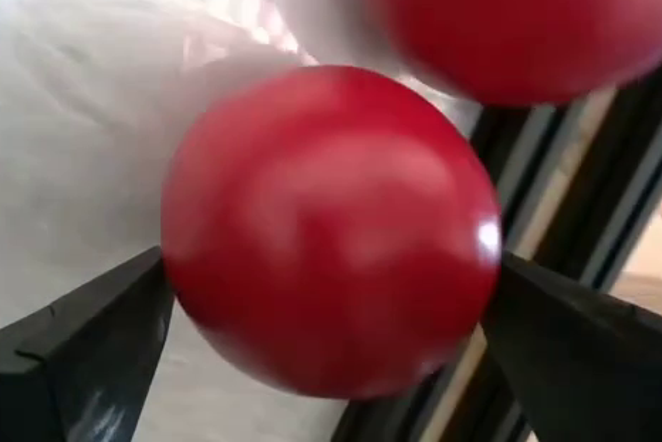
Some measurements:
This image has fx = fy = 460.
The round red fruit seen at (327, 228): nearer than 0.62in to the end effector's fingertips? Nope.
